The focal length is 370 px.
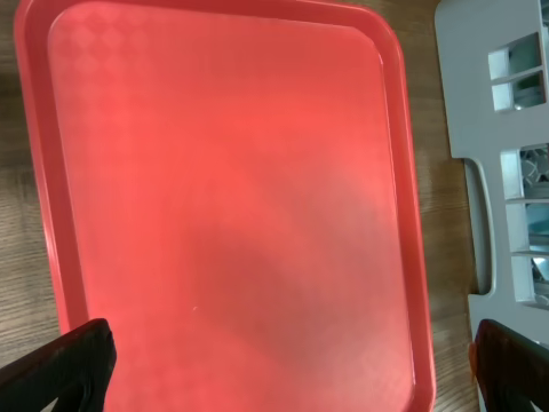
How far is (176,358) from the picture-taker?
272 mm

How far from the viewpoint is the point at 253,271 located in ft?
0.97

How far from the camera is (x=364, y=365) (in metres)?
0.34

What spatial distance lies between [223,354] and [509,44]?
36.2 cm

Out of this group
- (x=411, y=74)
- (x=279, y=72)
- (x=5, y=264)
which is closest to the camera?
(x=5, y=264)

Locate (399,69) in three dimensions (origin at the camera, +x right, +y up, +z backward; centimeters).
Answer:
(11.9, 13.0, -34.4)

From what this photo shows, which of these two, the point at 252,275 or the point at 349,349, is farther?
the point at 349,349

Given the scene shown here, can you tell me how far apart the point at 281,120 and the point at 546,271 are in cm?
28.5

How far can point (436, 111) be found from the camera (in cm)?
38.4

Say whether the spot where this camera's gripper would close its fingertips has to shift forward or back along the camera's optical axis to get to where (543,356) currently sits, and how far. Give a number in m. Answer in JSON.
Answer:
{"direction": "back", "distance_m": 0.026}

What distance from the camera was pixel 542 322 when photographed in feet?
1.09

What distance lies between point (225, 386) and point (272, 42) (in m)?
0.28

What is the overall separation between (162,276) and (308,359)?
0.469 ft

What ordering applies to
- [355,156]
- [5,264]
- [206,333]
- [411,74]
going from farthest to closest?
1. [411,74]
2. [355,156]
3. [206,333]
4. [5,264]

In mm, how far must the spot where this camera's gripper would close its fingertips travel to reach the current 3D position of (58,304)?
193

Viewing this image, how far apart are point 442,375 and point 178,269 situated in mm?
304

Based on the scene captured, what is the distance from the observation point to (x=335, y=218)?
0.33 m

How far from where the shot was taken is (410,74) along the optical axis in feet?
1.21

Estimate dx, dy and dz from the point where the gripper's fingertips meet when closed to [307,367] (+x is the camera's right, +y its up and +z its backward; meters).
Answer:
(0.023, -0.104, -0.219)

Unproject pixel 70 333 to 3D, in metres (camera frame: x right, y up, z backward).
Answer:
(-0.045, -0.028, -0.084)

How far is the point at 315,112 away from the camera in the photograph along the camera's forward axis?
321mm

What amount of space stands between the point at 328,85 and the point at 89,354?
0.29m

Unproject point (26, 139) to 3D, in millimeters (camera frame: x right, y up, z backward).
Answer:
(-154, 42, -239)

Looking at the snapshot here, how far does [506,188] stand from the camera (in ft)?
1.13

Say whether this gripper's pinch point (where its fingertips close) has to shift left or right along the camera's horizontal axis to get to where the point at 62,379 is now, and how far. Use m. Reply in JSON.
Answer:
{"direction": "left", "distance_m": 0.048}

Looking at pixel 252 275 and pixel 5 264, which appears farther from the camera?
pixel 252 275

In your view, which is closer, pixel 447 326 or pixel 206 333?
pixel 206 333
